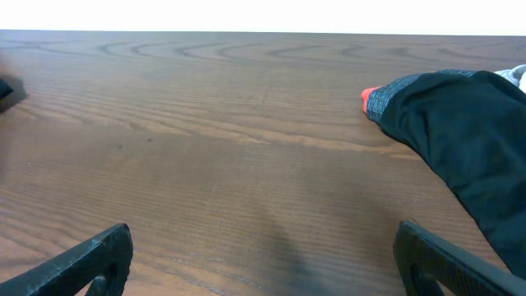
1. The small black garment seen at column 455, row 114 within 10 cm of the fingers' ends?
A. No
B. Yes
A
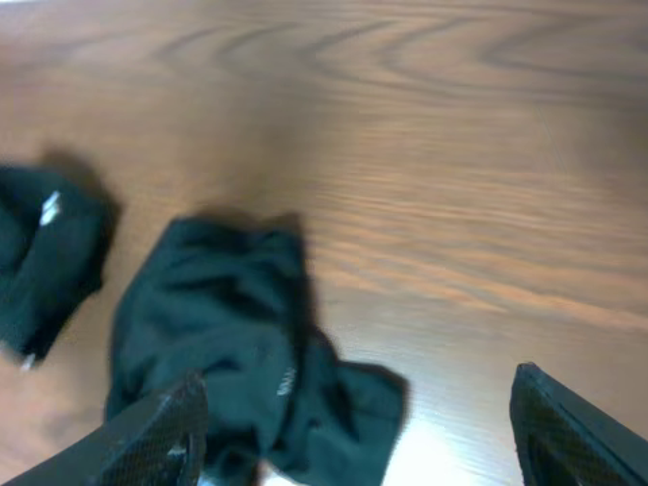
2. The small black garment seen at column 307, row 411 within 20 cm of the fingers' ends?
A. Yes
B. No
B
